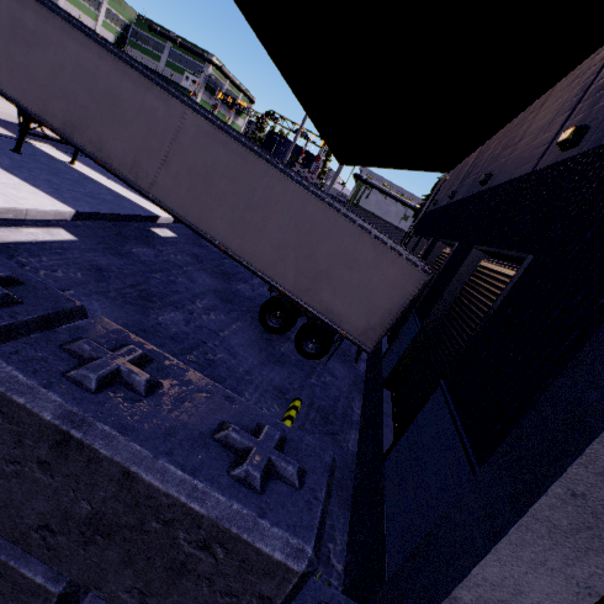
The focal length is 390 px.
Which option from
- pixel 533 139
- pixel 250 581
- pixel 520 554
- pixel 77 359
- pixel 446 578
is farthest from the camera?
pixel 533 139

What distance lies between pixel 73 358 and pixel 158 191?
9.97 meters

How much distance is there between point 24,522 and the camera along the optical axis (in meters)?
1.97

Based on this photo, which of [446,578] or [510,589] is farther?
[446,578]

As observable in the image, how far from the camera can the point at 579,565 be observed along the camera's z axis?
2.27 meters

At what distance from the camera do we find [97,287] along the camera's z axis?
8.35 meters

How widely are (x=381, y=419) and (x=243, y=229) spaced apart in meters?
6.34

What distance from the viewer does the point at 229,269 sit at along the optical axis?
14.7 metres

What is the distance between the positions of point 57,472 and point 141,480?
0.46 meters

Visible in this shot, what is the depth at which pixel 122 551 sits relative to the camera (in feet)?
6.18

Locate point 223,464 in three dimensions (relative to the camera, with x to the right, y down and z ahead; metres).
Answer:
(-0.41, 0.85, 1.99)

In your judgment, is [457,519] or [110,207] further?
[110,207]

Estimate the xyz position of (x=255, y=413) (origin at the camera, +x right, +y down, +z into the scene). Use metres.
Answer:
(-0.31, 0.74, 2.56)

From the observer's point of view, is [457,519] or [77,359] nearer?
[77,359]

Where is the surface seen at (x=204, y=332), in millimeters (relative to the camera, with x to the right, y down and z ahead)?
(-2302, 738, 9236)

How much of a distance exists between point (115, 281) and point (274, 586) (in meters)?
8.53

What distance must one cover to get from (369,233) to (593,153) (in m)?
5.56

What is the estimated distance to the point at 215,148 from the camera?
10.7 m

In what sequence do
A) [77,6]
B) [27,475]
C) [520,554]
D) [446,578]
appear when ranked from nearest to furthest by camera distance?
1. [27,475]
2. [520,554]
3. [446,578]
4. [77,6]

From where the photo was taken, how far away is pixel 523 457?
2606 millimetres

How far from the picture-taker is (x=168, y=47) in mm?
75057

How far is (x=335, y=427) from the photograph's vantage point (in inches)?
344

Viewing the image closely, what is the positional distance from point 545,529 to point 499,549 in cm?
30
